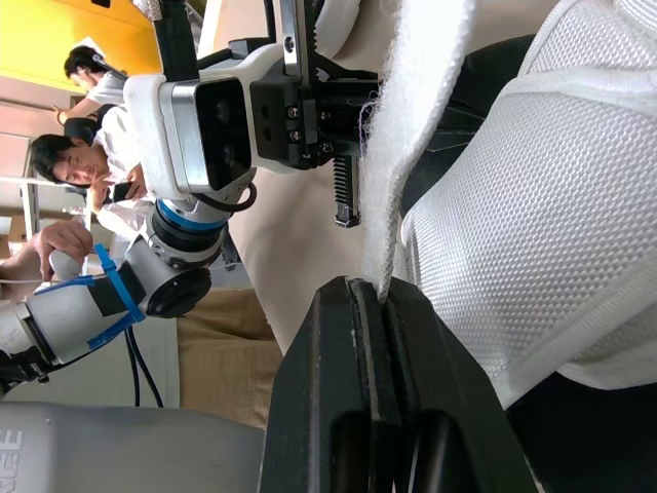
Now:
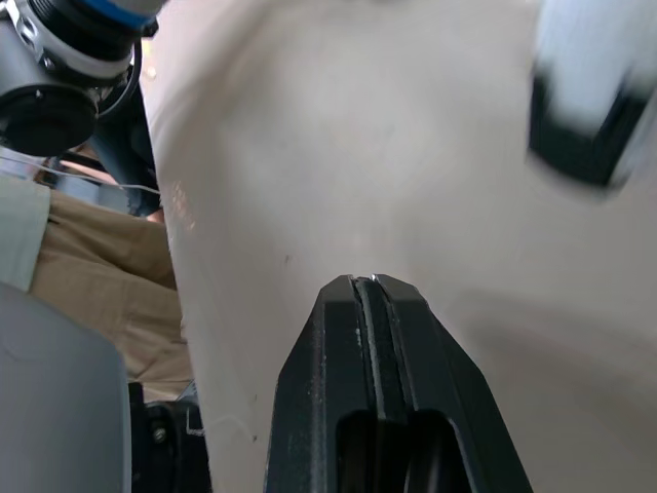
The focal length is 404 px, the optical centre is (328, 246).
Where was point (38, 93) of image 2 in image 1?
[175, 283]
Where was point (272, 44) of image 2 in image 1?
[316, 208]
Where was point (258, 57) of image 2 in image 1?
[308, 216]
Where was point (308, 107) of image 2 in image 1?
[355, 269]
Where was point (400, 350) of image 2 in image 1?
on the gripper
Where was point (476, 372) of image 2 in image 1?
on the gripper
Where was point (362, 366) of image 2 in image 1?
on the gripper
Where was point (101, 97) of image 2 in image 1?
[210, 265]
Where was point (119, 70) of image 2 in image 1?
[218, 246]
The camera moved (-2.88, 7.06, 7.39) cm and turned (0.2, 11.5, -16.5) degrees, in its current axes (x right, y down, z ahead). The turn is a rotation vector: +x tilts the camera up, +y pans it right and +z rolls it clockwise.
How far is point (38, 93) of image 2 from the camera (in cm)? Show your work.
In image 1: (175, 283)
Lens distortion: small
With the camera's turn undone = (175, 283) rotated by (-0.2, -11.5, 16.5) degrees = (69, 226)
Shift in y = 226 - 93 = 133 px
Pixels from centre = 226 - 246 = -20 px
Depth = (focal length * move down - pixels from centre * move ahead) / shift = (404 * 7.06 - (-20) * 7.39) / 133 = (2852.24 - (-147.8)) / 133 = 3000.04 / 133 = 22.6 cm
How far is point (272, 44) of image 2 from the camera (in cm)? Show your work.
In image 1: (316, 208)
Lens distortion: small
With the camera's turn undone = (316, 208) rotated by (-0.2, -11.5, 16.5) degrees = (246, 195)
Shift in y = 195 - 44 = 151 px
Pixels from centre = 195 - 246 = -51 px
Depth = (focal length * move down - pixels from centre * move ahead) / shift = (404 * 7.06 - (-51) * 7.39) / 151 = (2852.24 - (-376.89)) / 151 = 3229.13 / 151 = 21.4 cm
